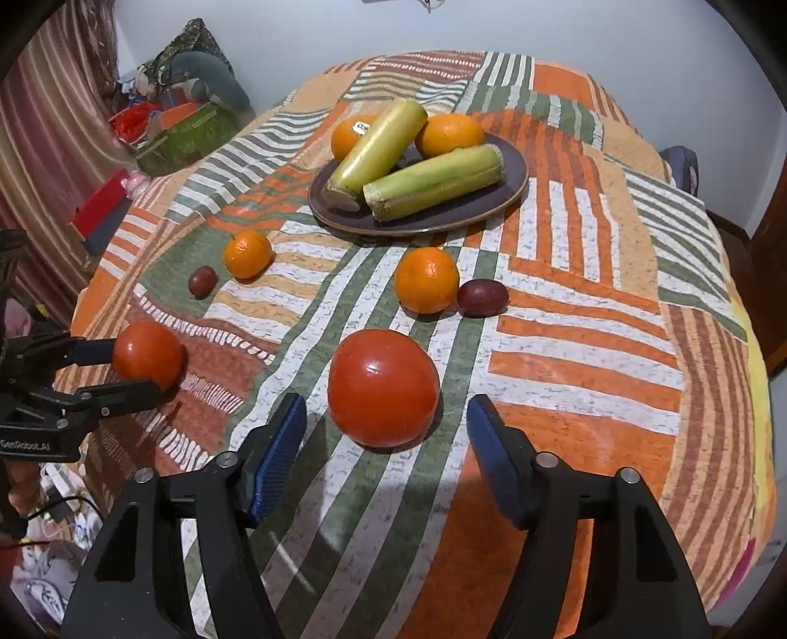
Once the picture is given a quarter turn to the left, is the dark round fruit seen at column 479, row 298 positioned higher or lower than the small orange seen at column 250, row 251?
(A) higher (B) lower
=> A
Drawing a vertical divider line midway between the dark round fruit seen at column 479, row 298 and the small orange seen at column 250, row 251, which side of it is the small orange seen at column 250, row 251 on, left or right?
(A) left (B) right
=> A
